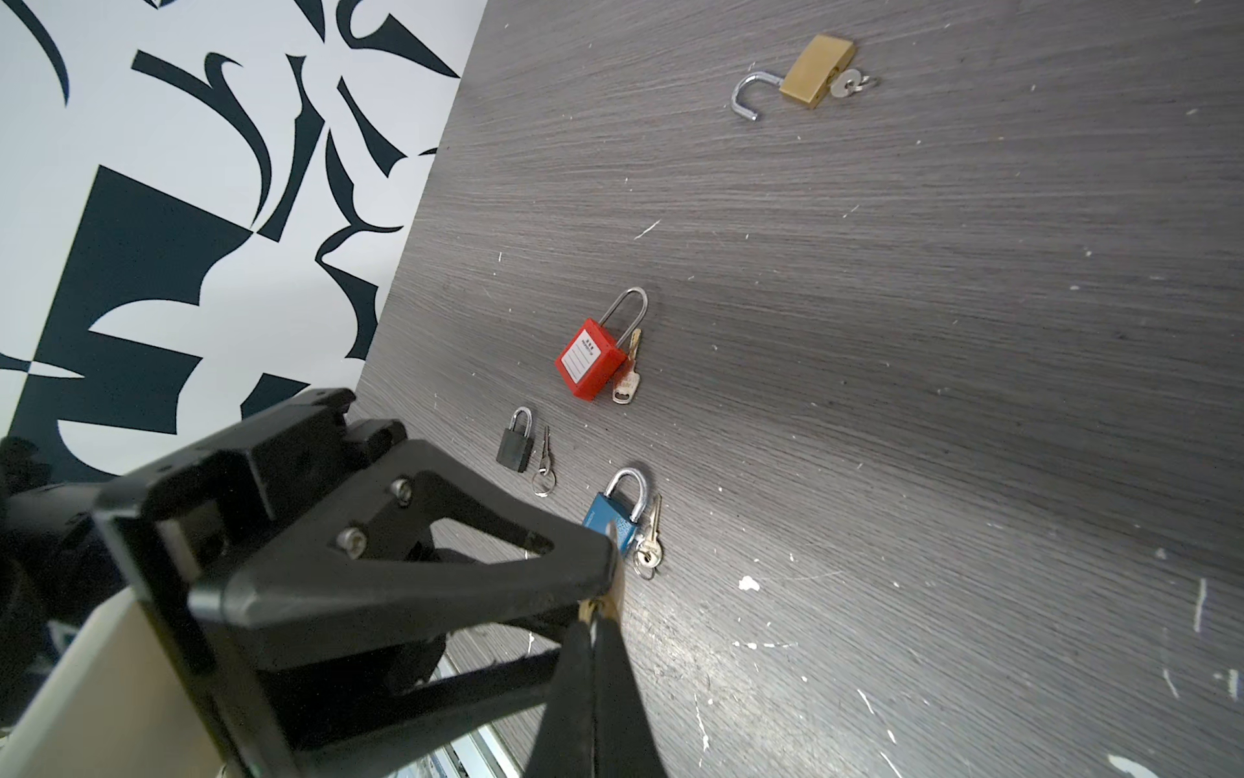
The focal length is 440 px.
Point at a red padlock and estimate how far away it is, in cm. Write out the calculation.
Position in the image: (593, 358)
Endpoints: (584, 324), (626, 355)
Span in pixels = √((626 − 584)² + (355 − 324)²) = 52 px
Physical span ≈ 4.1 cm
Depth = focal length × physical span / span in pixels = 440 × 4.1 / 52 = 34.7 cm
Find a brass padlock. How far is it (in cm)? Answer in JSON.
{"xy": [818, 74], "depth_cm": 26.5}
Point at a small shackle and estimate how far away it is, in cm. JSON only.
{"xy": [740, 109], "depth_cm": 30.1}
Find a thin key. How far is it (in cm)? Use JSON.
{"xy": [624, 387], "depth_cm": 32.0}
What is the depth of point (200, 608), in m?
0.093
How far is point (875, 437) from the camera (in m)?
0.215
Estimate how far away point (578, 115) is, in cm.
42.8
